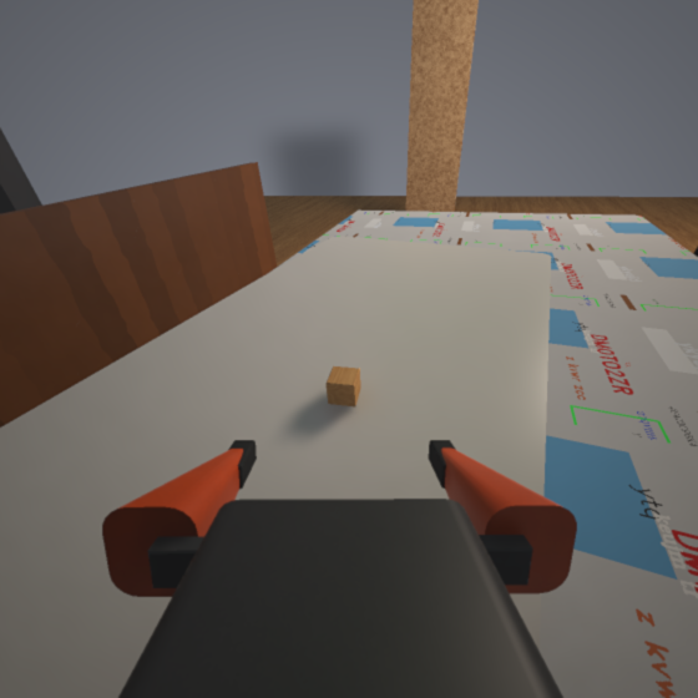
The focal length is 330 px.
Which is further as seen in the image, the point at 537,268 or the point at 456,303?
the point at 537,268

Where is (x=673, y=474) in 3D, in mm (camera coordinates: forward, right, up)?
(205, 201, -78)

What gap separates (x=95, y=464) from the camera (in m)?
0.235

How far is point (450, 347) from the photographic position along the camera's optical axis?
0.329 m

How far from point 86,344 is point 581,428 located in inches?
27.36

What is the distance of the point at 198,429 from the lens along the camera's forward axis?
25.7cm

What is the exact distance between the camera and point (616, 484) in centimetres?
20.2

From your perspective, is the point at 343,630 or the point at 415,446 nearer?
the point at 343,630

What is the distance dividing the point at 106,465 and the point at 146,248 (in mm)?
535

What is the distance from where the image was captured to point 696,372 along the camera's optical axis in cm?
28.1

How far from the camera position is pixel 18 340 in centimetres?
47.4

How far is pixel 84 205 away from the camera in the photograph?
527 millimetres

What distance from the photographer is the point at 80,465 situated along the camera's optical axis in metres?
0.235

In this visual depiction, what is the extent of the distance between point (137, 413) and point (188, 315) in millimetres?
535

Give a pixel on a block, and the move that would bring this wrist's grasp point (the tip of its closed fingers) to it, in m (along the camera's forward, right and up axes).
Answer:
[343,385], offset (0.101, -0.001, 0.019)

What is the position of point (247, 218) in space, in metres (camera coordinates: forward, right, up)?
(0.899, -0.276, 0.353)

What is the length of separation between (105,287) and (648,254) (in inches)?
34.66

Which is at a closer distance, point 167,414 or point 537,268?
point 167,414
